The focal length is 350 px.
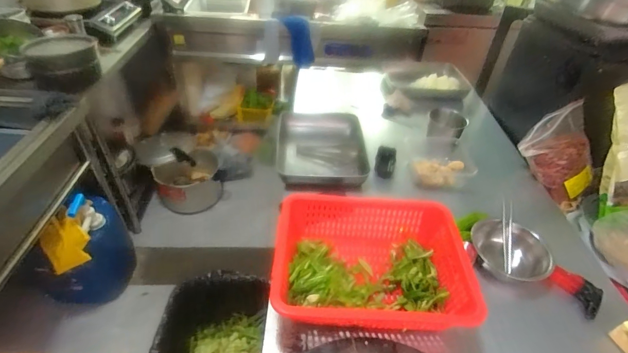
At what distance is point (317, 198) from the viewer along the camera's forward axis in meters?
0.699

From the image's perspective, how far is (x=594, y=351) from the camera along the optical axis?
59.1 cm

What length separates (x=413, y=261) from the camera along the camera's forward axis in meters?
0.666

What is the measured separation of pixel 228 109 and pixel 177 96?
316 millimetres

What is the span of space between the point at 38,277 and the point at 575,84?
191.3cm

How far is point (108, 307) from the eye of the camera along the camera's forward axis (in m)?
1.485

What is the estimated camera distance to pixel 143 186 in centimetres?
175.0

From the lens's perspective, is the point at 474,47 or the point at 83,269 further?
the point at 474,47

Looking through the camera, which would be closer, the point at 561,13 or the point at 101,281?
the point at 561,13

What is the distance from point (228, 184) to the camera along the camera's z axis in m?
1.958

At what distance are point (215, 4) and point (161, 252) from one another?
5.267 ft

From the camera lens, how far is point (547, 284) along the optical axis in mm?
679

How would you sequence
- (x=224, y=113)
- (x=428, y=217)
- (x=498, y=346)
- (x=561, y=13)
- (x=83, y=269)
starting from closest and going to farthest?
(x=498, y=346)
(x=428, y=217)
(x=561, y=13)
(x=83, y=269)
(x=224, y=113)

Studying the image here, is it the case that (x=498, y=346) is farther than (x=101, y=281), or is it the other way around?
(x=101, y=281)

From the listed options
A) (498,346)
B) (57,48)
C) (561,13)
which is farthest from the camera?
(57,48)

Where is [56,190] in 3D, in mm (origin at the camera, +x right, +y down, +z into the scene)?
(-864, 48, 1161)

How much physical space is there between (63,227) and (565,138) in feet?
5.167

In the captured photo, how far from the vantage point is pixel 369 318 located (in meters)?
0.515

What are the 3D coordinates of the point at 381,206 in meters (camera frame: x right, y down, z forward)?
(0.135, 0.061, 0.697)

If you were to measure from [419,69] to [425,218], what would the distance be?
0.942 metres

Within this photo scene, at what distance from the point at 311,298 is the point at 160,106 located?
1866 mm

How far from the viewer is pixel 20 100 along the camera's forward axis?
1164 mm

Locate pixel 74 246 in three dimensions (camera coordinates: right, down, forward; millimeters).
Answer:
(-852, 248, 1229)
